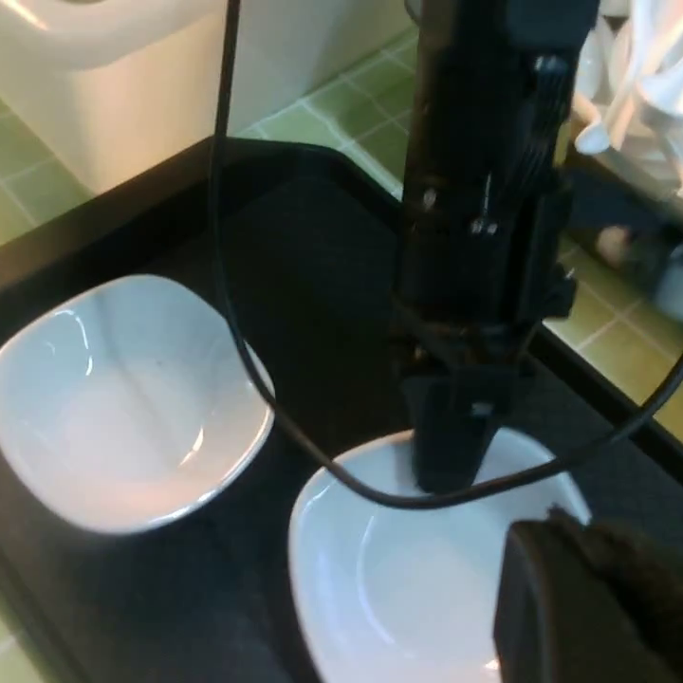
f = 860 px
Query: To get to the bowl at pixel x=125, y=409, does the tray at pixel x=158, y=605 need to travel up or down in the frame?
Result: up
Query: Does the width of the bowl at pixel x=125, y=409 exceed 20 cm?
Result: nope
